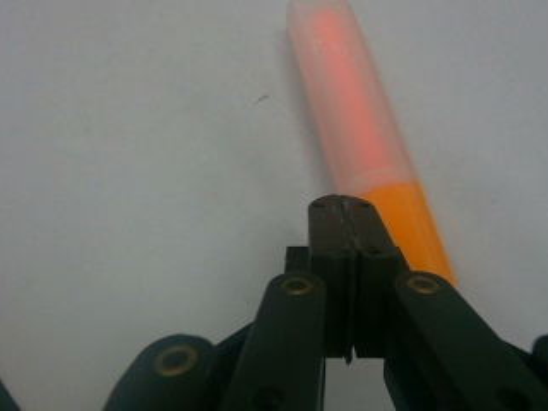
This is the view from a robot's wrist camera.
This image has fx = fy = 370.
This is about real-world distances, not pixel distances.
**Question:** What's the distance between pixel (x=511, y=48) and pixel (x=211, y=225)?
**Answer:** 5.5 inches.

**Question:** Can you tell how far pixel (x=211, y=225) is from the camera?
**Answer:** 5.1 inches.

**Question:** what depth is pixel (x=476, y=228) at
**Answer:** 4.9 inches.

